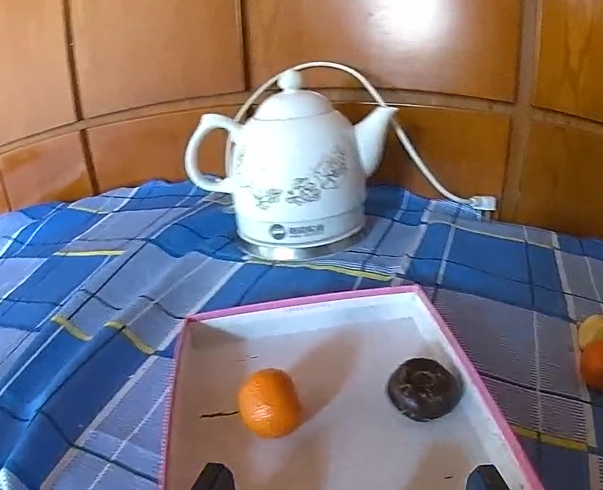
Operator: Give the 3D distance separating the pink-rimmed tray located at <485, 405> and point <60, 361>. Report lengths in cm.
Robot: 35
Operator: Which is farther from the spot the photo was taken from, point <454, 164> or the pink-rimmed tray located at <485, 405>?
Robot: point <454, 164>
Operator: Which is the more faraway one, point <55, 397> or point <311, 487>?
Robot: point <55, 397>
Operator: what is distance of point <158, 404> to the camera
Report lengths in cm.
Robot: 28
